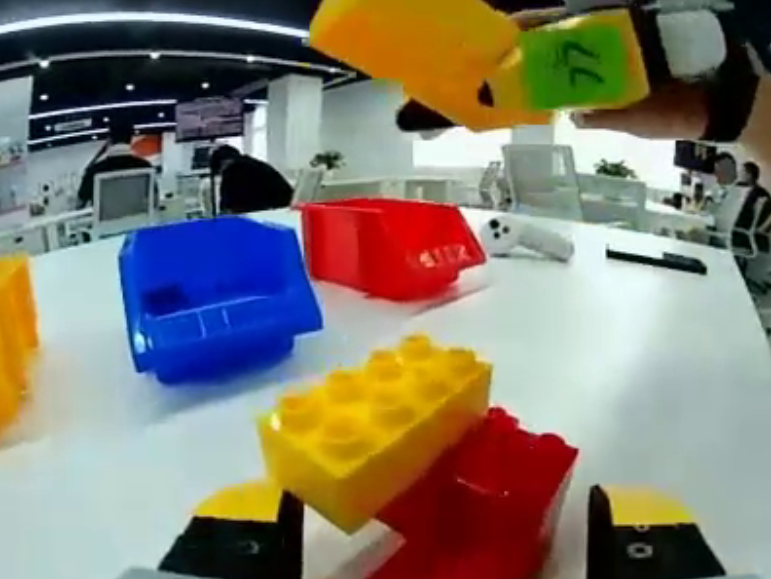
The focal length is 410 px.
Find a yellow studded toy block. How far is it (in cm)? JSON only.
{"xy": [374, 425], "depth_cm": 9.4}
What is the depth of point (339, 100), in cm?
556.7
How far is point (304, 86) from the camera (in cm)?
532.5
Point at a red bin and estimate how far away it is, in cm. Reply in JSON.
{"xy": [390, 246], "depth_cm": 33.8}
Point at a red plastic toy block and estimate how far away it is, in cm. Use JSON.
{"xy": [472, 546], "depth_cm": 9.5}
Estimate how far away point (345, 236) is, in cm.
37.2
